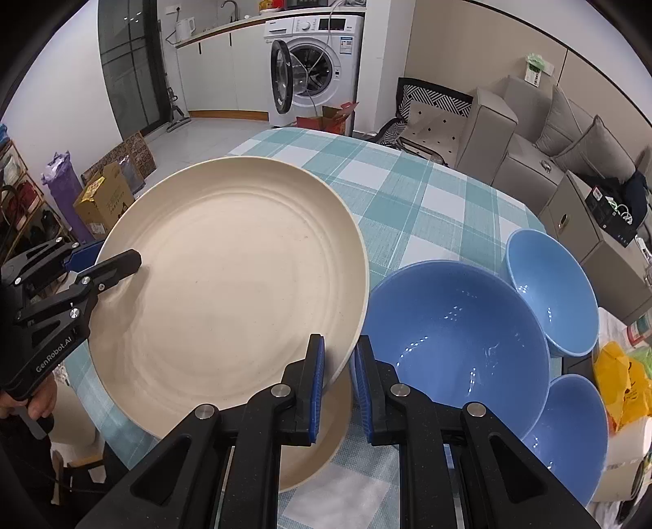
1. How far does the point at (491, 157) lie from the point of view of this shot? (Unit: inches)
34.1
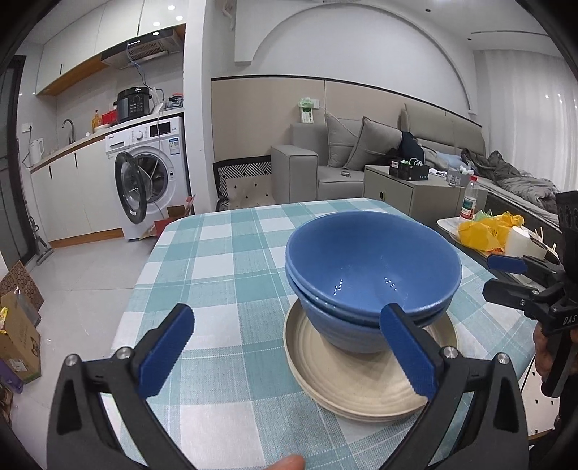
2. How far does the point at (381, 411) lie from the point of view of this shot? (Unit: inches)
5.8
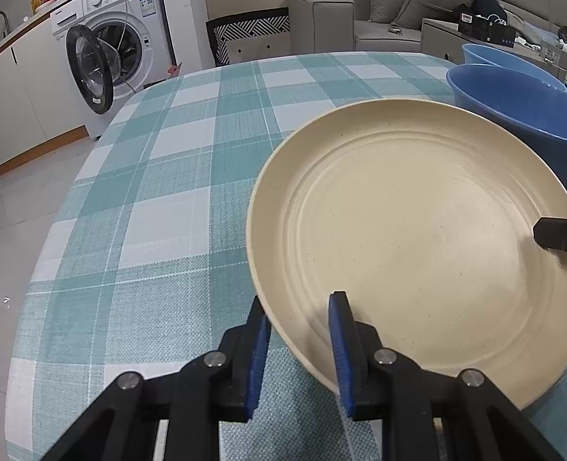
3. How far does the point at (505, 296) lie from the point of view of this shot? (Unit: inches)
4.8
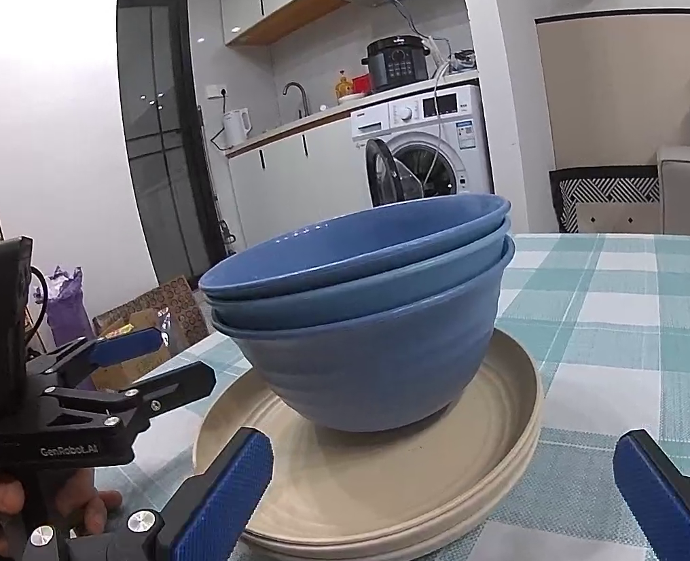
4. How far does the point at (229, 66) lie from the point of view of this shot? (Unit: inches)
103.4
